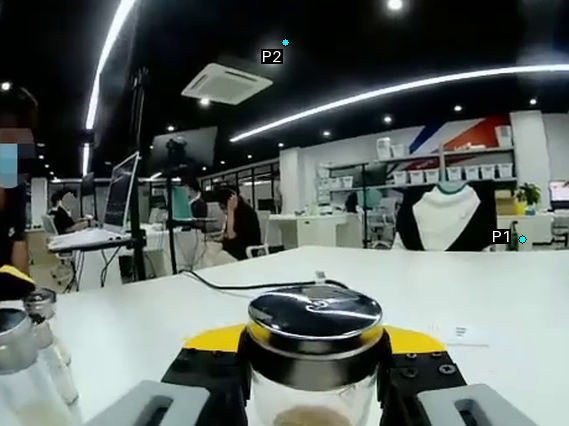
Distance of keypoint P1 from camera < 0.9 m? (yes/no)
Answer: No.
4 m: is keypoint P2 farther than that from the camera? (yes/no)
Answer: No.
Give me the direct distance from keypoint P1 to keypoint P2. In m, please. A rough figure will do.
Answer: They're about 3.2 m apart.
